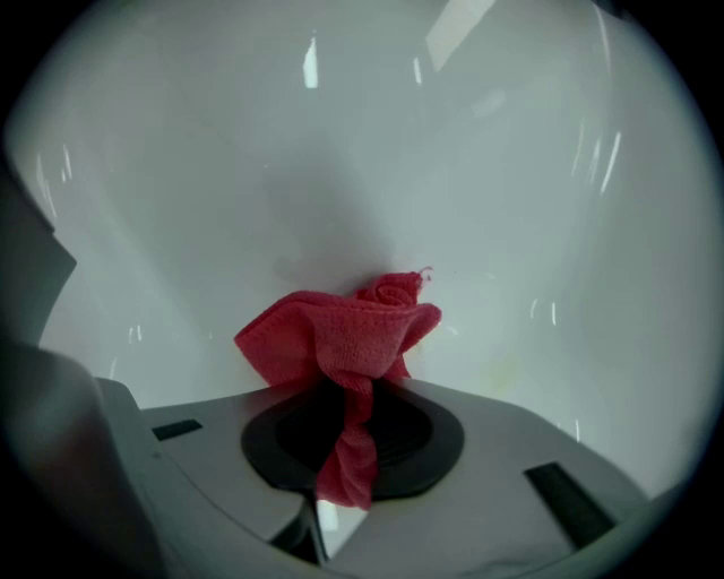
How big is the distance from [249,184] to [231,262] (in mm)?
65

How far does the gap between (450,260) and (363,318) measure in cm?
8.3

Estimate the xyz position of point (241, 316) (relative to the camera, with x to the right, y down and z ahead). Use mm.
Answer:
(-102, 24, 127)

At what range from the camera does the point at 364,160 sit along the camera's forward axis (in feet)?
0.365

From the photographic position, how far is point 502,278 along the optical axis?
4.68 inches

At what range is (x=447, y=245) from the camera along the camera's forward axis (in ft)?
0.386

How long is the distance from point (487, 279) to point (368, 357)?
11.2 centimetres

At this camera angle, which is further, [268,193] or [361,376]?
[268,193]

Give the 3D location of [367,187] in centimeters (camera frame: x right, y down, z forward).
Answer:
(0.4, -7.4, 11.4)

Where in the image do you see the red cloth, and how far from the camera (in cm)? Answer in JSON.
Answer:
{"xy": [338, 338], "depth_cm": 8.3}

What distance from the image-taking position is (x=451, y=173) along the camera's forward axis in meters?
0.110

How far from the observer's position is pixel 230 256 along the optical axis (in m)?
0.119

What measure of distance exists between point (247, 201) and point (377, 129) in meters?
0.119

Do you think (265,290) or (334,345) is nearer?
(334,345)

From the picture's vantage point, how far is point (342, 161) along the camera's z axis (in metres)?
0.112

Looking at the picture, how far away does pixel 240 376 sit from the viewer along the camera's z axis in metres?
0.137

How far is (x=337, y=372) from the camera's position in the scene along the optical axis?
0.083 m
